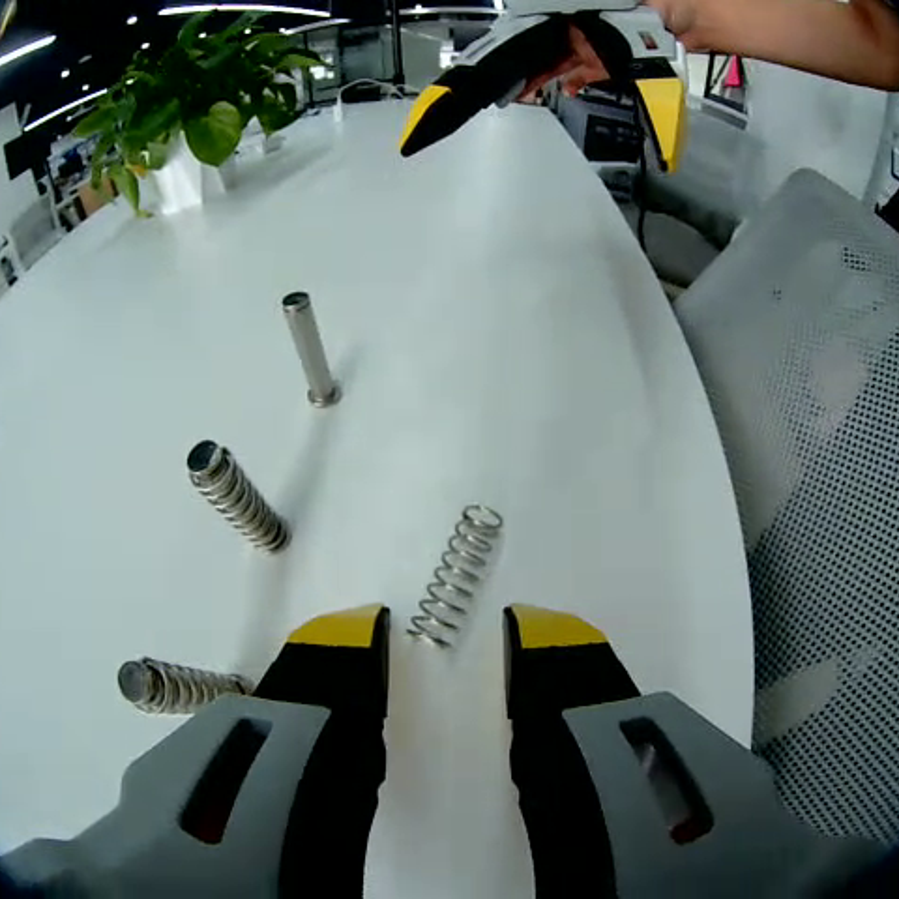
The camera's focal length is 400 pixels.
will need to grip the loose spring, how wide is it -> 1.7 centimetres
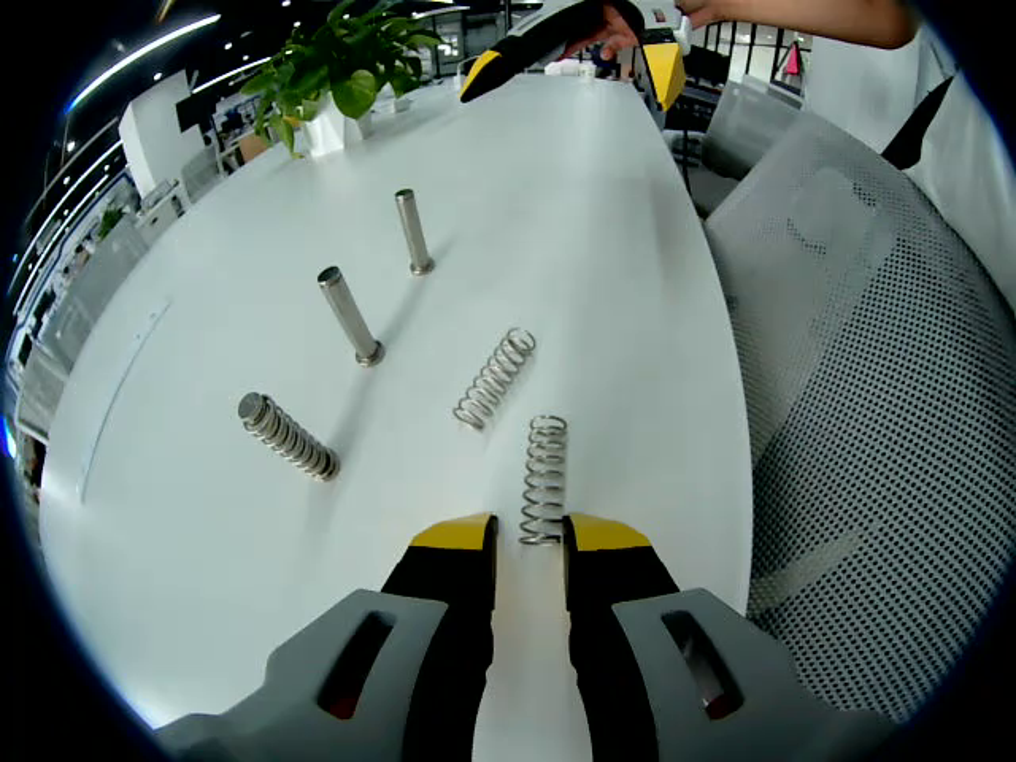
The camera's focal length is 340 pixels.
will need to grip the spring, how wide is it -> 1.7 centimetres
